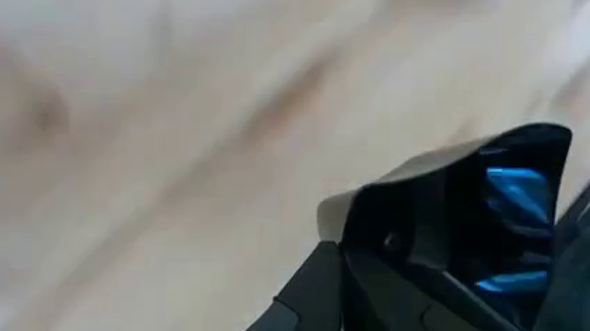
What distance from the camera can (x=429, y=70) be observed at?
0.905ft

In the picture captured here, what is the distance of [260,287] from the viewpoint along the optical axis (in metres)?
0.241

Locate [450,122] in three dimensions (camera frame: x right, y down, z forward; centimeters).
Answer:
(10.1, -2.8, 29.3)

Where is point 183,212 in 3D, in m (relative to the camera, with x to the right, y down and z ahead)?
(-0.052, 0.023, 0.213)

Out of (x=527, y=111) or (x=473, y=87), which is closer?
(x=473, y=87)

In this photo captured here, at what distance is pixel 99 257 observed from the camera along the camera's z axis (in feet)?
0.648

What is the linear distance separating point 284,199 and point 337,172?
1.39 inches

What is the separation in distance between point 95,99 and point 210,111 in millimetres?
49

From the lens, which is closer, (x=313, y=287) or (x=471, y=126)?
(x=313, y=287)

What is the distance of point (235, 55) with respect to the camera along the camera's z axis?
214 millimetres

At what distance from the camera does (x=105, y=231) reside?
0.647 ft

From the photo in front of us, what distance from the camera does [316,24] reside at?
23.2 centimetres

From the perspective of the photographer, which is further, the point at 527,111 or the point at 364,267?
the point at 527,111

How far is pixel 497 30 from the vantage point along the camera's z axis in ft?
0.985

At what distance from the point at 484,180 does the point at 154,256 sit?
14.9cm

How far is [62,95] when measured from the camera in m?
0.180

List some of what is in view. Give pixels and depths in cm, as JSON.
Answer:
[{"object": "glossy black plate", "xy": [490, 235], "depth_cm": 13.0}]
